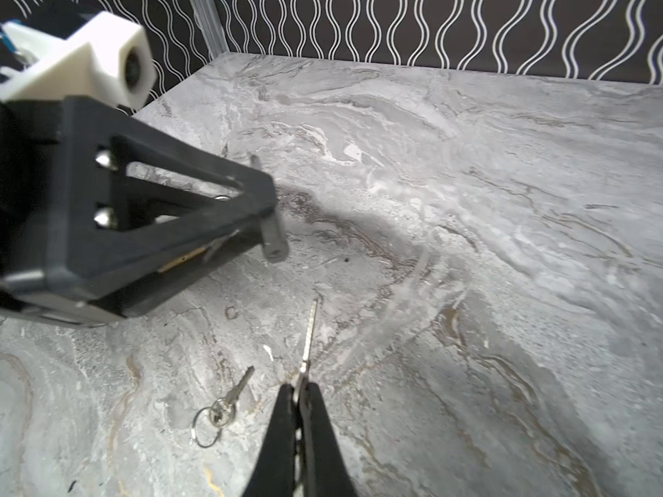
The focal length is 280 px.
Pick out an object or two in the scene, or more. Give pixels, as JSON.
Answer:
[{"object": "key", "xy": [309, 331]}]

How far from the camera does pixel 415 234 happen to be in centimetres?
27.4

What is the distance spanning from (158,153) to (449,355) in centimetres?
21.4

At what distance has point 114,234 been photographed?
0.08 meters

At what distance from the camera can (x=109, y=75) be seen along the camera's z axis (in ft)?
0.40

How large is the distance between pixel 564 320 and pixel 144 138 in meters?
0.28

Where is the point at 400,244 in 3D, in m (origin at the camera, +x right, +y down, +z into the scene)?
(0.062, -0.003, 0.268)

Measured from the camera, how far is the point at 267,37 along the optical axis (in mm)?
605

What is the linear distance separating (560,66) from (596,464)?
0.46 m

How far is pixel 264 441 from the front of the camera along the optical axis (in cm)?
6.9

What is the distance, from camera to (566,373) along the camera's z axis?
201mm

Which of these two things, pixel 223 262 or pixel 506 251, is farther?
pixel 506 251

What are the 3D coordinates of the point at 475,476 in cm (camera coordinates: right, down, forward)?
(8.1, 12.2, 17.3)

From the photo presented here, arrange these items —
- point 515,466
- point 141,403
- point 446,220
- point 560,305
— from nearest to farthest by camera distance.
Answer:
point 515,466 < point 141,403 < point 560,305 < point 446,220

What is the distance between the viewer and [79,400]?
209mm

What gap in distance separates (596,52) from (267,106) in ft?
1.48

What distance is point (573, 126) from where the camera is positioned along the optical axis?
33.6 centimetres

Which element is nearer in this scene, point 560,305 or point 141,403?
point 141,403
